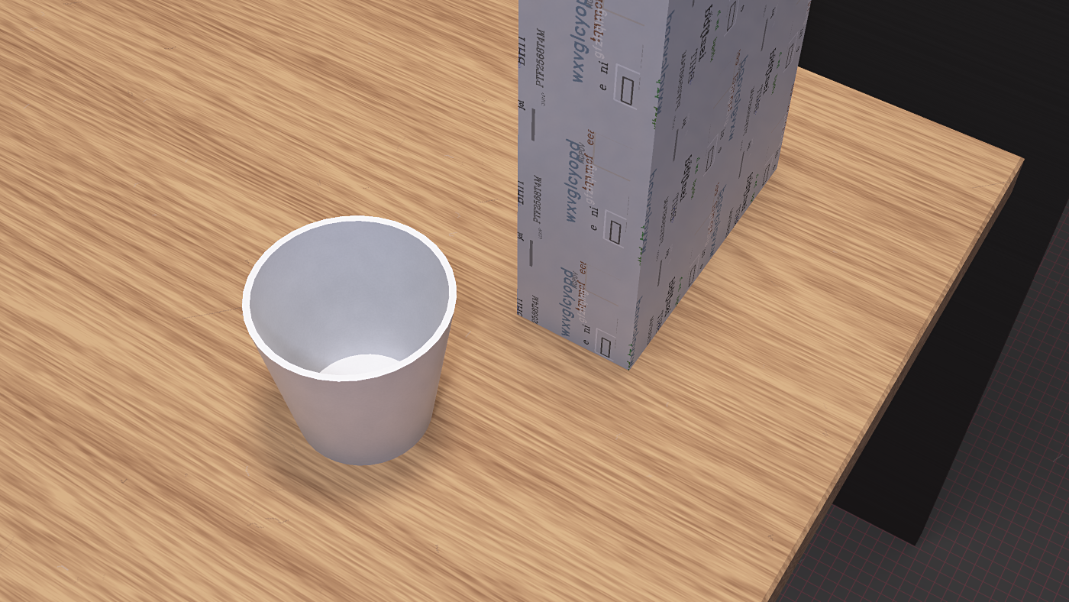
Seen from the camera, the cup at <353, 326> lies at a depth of 65.7 centimeters.
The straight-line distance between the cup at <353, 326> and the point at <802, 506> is 21.5 centimeters.
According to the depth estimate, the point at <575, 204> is 60.7 centimeters from the camera.
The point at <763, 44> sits 62.9 centimeters from the camera.
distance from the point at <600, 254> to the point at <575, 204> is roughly 2.8 centimeters
